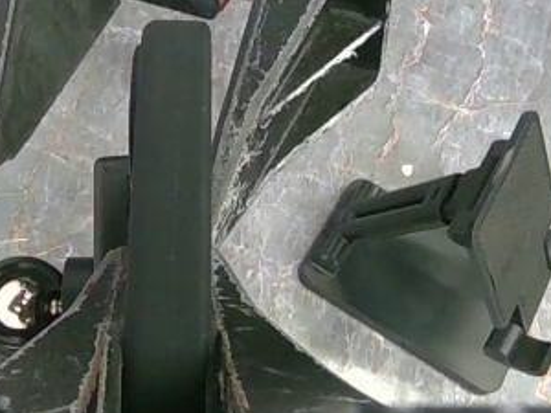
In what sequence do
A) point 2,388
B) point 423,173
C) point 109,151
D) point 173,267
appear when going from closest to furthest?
point 2,388 < point 173,267 < point 109,151 < point 423,173

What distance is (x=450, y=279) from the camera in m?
0.397

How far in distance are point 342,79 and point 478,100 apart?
25.3 cm

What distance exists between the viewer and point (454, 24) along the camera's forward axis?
1.542ft

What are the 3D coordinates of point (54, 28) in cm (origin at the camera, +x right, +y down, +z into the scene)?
(-6.9, -5.6, 21.6)

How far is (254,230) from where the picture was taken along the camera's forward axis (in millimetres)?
390

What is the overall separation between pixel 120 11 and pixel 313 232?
0.176 meters

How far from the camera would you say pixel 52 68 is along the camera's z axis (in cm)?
22.3

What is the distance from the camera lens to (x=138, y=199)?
0.335ft

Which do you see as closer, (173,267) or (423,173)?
(173,267)

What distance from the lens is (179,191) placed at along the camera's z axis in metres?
0.104

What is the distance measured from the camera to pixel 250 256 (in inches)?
15.13

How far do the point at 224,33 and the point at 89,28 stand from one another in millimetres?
203

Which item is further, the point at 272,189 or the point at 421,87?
the point at 421,87

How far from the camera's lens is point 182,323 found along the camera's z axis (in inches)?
3.76

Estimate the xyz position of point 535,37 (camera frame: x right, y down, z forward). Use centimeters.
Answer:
(16.4, -10.8, 47.8)

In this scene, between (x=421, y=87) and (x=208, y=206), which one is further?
(x=421, y=87)

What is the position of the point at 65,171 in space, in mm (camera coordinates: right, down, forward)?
(-114, -19, 380)

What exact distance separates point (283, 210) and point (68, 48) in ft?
0.628

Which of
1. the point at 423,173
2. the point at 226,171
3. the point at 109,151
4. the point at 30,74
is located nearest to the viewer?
the point at 226,171

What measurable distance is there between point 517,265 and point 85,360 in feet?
0.833

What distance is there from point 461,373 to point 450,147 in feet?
0.429

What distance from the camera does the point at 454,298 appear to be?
39.3 cm
